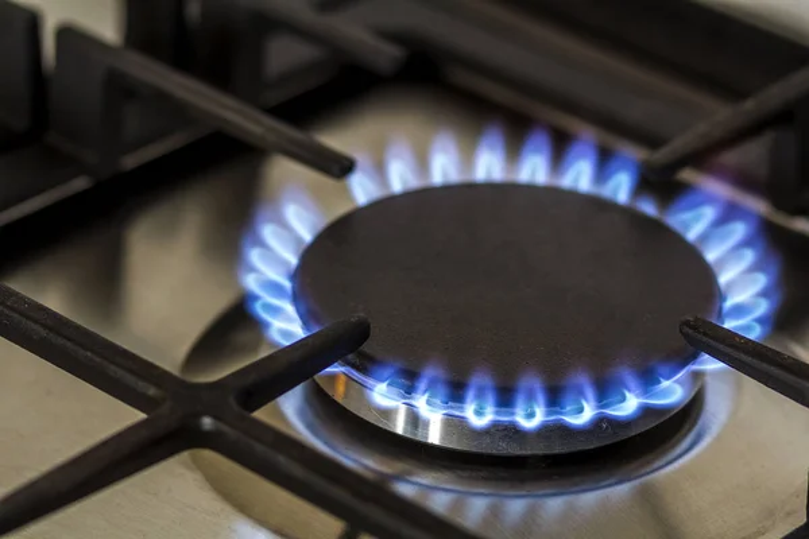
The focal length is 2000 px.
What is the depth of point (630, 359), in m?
0.34
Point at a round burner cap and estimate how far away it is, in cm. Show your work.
Pixel: (508, 284)
Opposite edges: (294, 276), (719, 297)
Span in pixels = sqrt((719 - 294)**2 + (297 - 276)**2) = 426 px
Physical span ~ 7.7 cm
Depth = focal length * physical span / span in pixels = 2000 * 7.7 / 426 = 36.2 cm
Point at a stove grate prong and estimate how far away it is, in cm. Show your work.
Pixel: (167, 86)
Opposite edges: (54, 78), (353, 162)
Span in pixels = sqrt((353 - 54)**2 + (162 - 78)**2) = 311 px
Physical span ~ 6.2 cm
Depth = focal length * physical span / span in pixels = 2000 * 6.2 / 311 = 39.9 cm
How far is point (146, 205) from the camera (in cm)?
40.5
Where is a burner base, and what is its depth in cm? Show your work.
Pixel: (496, 431)
Opposite edges: (316, 380), (672, 415)
Span in pixels = sqrt((672 - 316)**2 + (415 - 380)**2) = 358 px
Physical span ~ 6.1 cm
Depth = focal length * physical span / span in pixels = 2000 * 6.1 / 358 = 34.1 cm
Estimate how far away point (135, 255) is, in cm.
39.1
